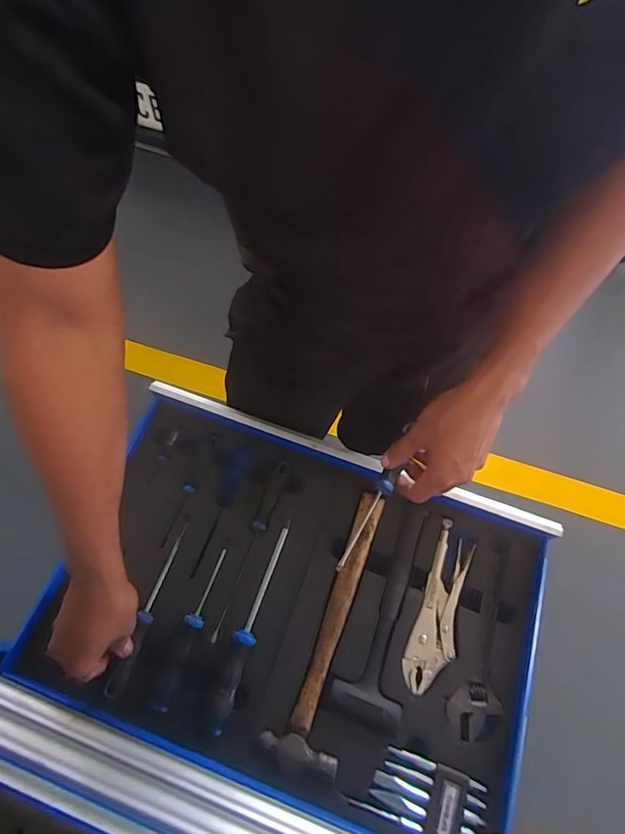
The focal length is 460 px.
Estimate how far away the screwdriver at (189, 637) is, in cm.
56.9
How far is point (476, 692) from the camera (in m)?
0.589
